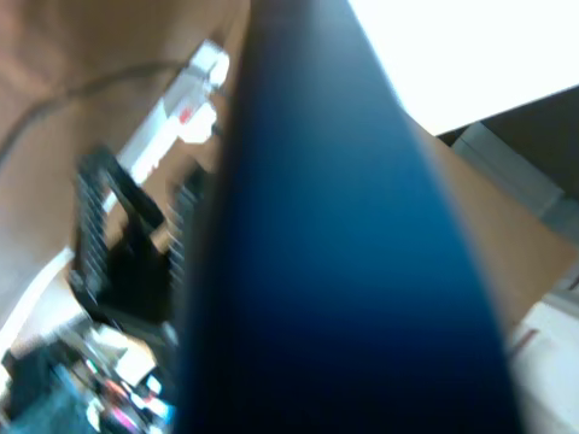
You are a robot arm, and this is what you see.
1. Quick one: depth of the spot at (25, 246)?
About 42.5 cm.
2. Of the spot at (499, 160) and the spot at (109, 163), which lies nearer to the camera?
The spot at (109, 163).
3. Compare the spot at (92, 68) with the spot at (417, 98): which one is closer to the camera?
The spot at (92, 68).
